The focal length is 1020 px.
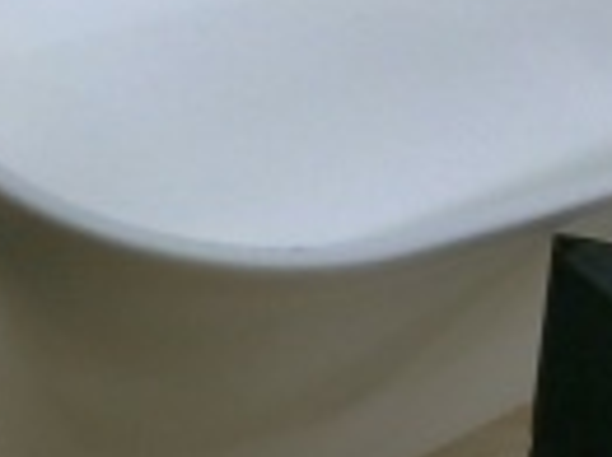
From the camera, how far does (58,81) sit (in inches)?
9.03

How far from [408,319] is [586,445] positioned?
1.9cm

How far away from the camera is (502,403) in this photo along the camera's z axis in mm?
176

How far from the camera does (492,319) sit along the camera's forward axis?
4.72 inches

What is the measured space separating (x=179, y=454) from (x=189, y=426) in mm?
10

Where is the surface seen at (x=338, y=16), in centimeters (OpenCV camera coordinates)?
(0.7, -5.5, 26.4)

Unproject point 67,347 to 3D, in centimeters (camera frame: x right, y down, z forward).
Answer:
(-2.2, 1.1, 9.2)

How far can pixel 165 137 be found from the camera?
0.226m

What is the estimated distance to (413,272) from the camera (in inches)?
3.57

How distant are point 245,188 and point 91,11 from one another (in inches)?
2.57

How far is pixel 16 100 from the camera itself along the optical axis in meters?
0.223

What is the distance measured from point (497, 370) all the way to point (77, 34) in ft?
0.457

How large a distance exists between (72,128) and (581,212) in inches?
5.78

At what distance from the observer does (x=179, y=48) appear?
0.245m

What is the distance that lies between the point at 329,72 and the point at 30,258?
173 millimetres

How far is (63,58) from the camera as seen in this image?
0.235m

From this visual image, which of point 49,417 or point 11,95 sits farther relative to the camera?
point 11,95

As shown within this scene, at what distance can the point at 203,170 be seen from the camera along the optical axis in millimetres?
222

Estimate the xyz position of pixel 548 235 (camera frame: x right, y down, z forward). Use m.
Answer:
(0.023, 0.001, 0.100)
